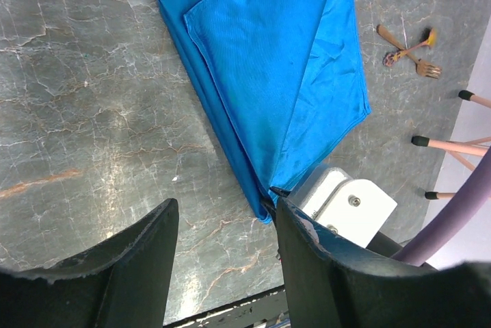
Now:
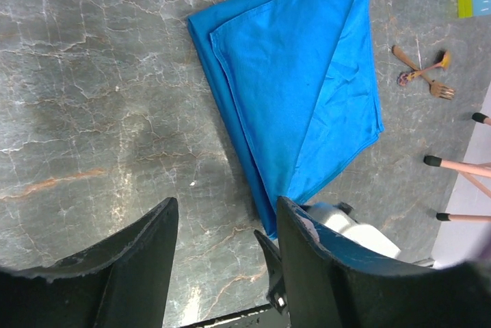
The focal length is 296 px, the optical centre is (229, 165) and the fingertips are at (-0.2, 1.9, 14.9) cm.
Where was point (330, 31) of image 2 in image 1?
[313, 5]
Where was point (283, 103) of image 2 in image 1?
[267, 85]
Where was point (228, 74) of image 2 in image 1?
[207, 58]
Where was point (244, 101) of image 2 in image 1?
[225, 85]
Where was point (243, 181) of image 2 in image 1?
[229, 173]
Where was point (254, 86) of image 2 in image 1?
[234, 69]
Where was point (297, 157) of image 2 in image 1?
[284, 140]
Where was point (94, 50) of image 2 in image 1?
[56, 43]
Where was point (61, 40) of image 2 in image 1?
[17, 34]
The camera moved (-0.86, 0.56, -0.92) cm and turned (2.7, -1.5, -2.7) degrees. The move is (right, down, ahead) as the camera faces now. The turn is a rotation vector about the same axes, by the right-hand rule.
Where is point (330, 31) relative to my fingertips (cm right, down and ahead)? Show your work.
Match in image 1: (313, 5)
Lens distortion: small
Without the rotation = (313, 5) rotated by (-2.7, 1.5, 2.7) degrees = (326, 26)
Disparity in y = 26 - 31 = -5 px, too small to triangulate
Estimated depth ~ 30.7 cm
Right of the camera ~ 10.6 cm
Down from the camera ~ -14.0 cm
From the fingertips = (right, down, depth) - fingertips = (10.6, -14.0, 30.7) - (-0.2, 1.9, 14.9) = (10.8, -15.9, 15.8) cm
If I closed now, would that point be between the fingertips? no
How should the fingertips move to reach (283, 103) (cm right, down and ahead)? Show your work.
Match in image 1: (267, 85)
Lens distortion: small
Without the rotation = (267, 85) rotated by (-2.7, 1.5, 2.7) degrees = (278, 102)
Disparity in x = 278 - 283 = -5 px, too small to triangulate
Estimated depth ~ 30.9 cm
Right of the camera = (x - centre x) * depth / focal length = (283 - 229) * 30.9 / 296 = 5.6 cm
Down from the camera = (y - centre y) * depth / focal length = (103 - 165) * 30.9 / 296 = -6.5 cm
From the fingertips = (right, down, depth) - fingertips = (5.6, -6.5, 30.9) - (-0.2, 1.9, 14.9) = (5.8, -8.4, 16.0) cm
If I closed now, would that point be between the fingertips? no
